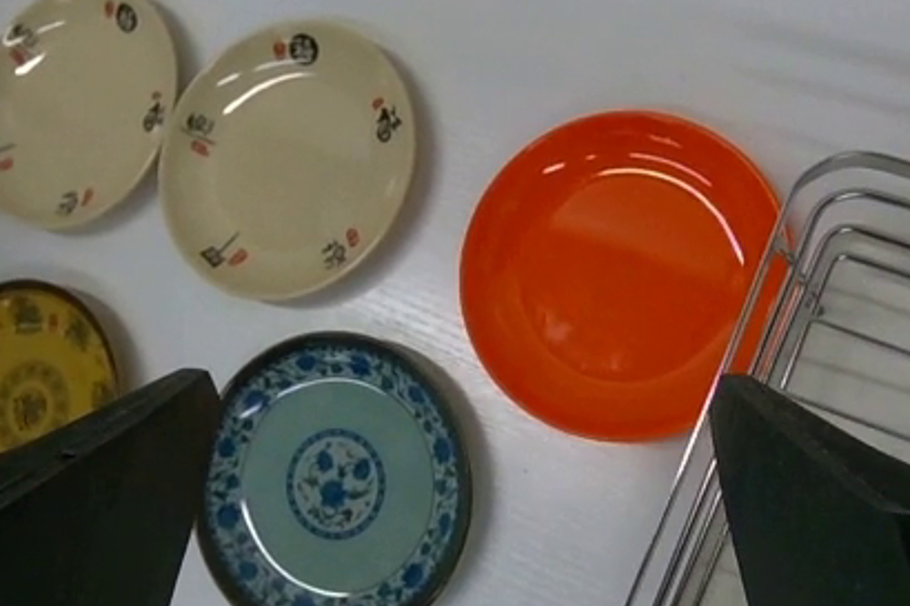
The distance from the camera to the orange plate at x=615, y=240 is 0.410 meters.
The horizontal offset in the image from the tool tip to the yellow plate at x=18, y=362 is 0.271 meters left.
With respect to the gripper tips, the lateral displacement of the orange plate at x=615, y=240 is 0.061 meters right.
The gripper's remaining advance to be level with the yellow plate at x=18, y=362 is 0.203 meters.
